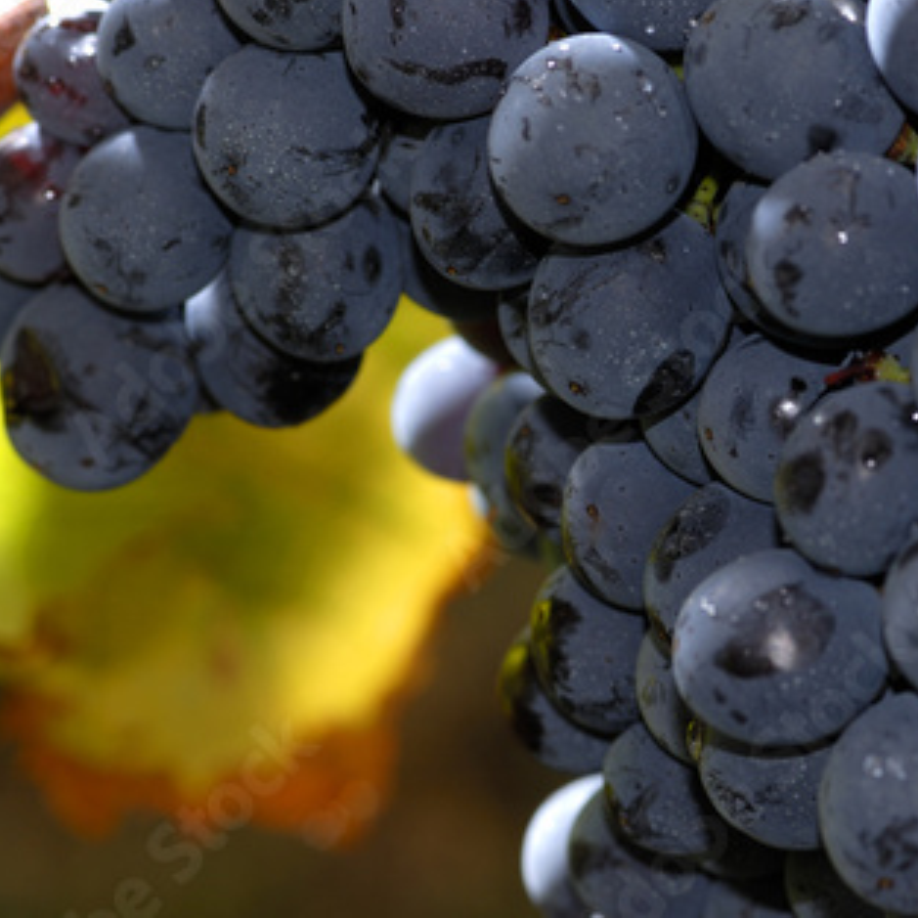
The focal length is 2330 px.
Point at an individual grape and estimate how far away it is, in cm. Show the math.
Pixel: (787, 89)
Edge pixels: (699, 24), (896, 136)
Span in pixels = √((896 − 699)² + (136 − 24)²) = 227 px
True span ≈ 1.4 cm
Distance from the camera = focal length × true span / span in pixels = 2330 × 1.4 / 227 = 14.4 cm
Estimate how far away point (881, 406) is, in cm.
14.6
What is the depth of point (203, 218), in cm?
18.0
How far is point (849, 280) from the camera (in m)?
0.145
